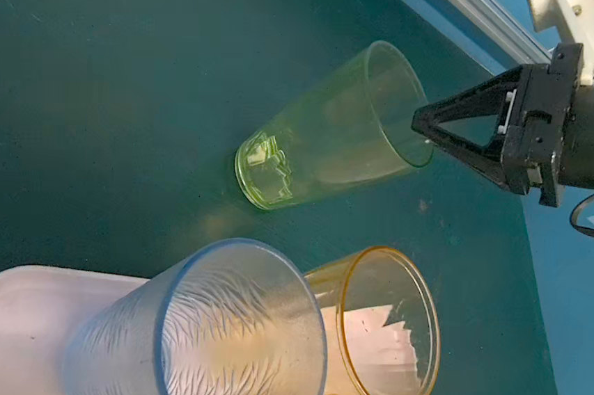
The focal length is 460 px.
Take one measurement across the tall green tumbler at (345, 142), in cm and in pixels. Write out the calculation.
Actual size ≈ 15.1 cm
Edges: (259, 207), (421, 87)
Apparent size = sqrt((421 - 259)^2 + (207 - 87)^2) = 202 px
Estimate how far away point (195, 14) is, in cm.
39.0
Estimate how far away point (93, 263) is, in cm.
28.7
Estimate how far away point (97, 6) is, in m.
0.331
